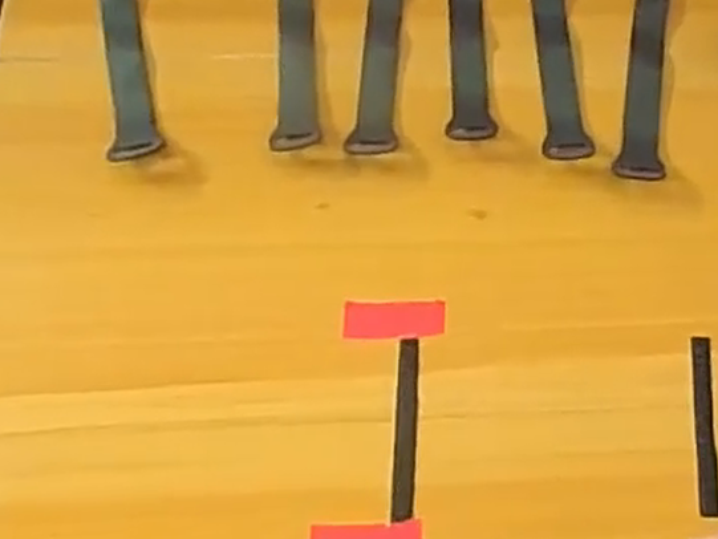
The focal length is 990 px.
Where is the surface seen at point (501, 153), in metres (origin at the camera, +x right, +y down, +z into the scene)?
(0.074, -0.061, 0.517)

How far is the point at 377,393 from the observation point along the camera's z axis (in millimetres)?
480

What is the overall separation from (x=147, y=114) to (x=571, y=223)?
0.231 meters

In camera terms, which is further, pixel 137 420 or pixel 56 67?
pixel 56 67

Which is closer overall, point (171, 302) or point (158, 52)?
point (171, 302)

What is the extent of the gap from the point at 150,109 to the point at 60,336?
0.129m

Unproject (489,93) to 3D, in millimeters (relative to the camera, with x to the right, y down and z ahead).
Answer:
(70, -95, 533)

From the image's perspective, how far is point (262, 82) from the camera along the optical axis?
21.91 inches

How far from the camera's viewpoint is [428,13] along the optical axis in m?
0.560

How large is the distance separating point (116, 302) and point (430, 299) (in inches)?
5.91

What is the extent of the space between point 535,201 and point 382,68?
0.116 metres

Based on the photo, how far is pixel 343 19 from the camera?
0.566 m

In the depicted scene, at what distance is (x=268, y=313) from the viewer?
505 millimetres

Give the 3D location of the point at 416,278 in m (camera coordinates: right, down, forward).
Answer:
(0.029, 0.004, 0.500)

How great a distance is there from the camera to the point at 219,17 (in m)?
0.578

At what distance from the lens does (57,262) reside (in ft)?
1.723

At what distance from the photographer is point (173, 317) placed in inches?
20.10

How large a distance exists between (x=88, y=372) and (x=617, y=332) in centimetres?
25.1

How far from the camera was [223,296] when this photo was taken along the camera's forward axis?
0.512m

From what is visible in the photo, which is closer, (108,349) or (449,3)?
(108,349)

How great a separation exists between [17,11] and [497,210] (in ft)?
0.959
